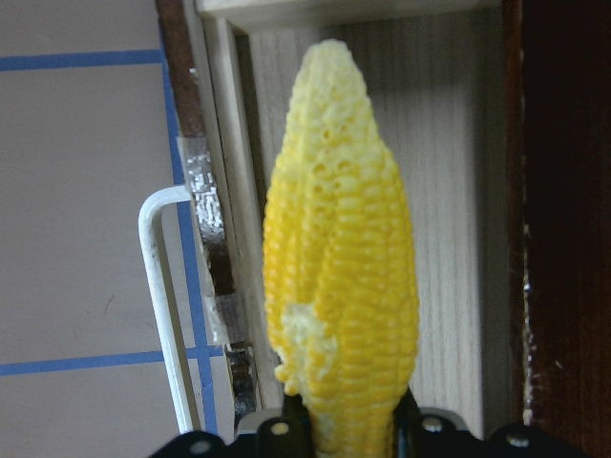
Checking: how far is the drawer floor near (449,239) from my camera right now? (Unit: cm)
That's 24.1 centimeters.

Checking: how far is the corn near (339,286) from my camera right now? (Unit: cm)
10.9 centimeters from the camera.

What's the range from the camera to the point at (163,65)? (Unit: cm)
33.2 centimeters or so.

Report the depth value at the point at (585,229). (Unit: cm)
15.6 centimeters from the camera.

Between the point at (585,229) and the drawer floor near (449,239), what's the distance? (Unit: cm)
Estimated: 8.8 centimeters.

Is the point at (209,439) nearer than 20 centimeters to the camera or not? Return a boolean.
True

